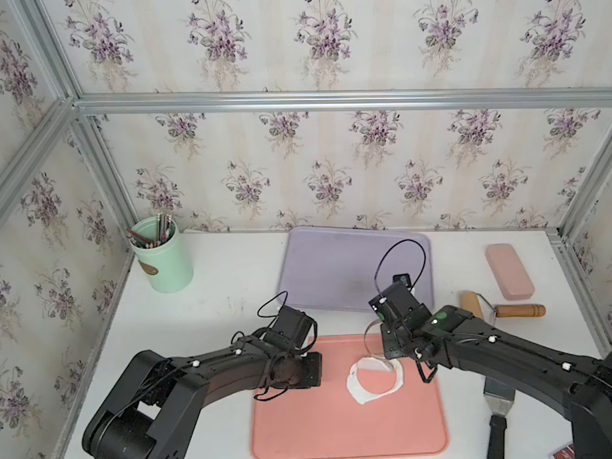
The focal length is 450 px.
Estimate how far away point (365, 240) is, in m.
1.226
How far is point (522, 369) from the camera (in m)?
0.532
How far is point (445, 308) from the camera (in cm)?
67.0
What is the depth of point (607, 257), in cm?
111.6
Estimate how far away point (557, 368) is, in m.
0.511
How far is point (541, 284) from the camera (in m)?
1.124
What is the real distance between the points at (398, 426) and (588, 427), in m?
0.471
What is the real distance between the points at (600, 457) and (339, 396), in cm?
53.4
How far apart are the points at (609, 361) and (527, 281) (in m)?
0.633
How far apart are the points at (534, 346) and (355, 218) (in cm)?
75.6
